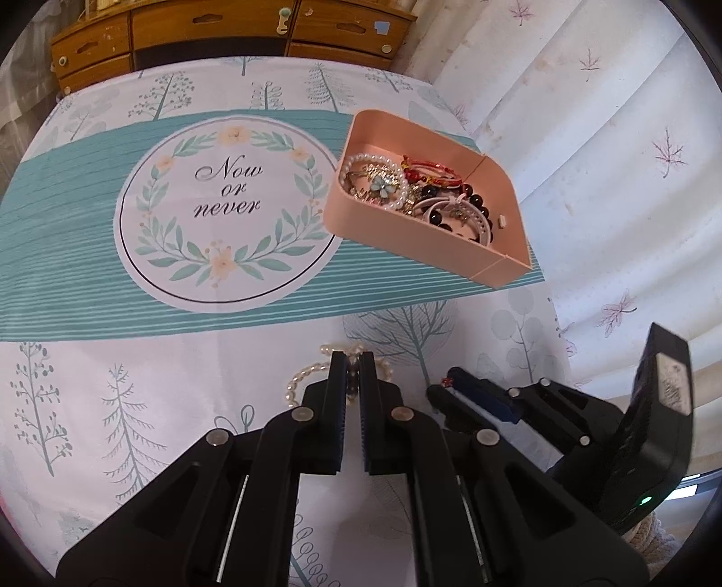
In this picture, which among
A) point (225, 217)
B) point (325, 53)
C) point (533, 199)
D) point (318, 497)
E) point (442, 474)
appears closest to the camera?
point (442, 474)

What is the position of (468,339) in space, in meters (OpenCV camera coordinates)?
(0.096, 0.046, 0.216)

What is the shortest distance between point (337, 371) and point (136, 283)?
0.157 m

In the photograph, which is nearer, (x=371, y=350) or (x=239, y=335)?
(x=239, y=335)

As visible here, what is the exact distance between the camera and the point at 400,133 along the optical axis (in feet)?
0.819

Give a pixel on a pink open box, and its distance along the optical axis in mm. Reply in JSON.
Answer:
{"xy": [406, 230], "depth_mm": 194}

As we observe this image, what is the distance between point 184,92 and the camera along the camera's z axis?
23.0 centimetres

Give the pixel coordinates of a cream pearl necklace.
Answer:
(299, 379)

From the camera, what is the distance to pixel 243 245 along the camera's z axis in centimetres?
18.8

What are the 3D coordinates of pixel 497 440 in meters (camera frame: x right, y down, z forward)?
(0.042, 0.045, 0.064)

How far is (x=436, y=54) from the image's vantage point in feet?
1.711

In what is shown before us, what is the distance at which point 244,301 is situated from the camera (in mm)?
174

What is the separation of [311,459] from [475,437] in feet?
0.159

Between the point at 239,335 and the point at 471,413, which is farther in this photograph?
the point at 239,335

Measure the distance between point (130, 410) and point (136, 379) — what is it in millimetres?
23

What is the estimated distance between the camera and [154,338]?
0.476ft

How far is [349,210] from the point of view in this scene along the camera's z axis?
18.3cm

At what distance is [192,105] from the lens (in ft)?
0.735

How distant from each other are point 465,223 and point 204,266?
242mm
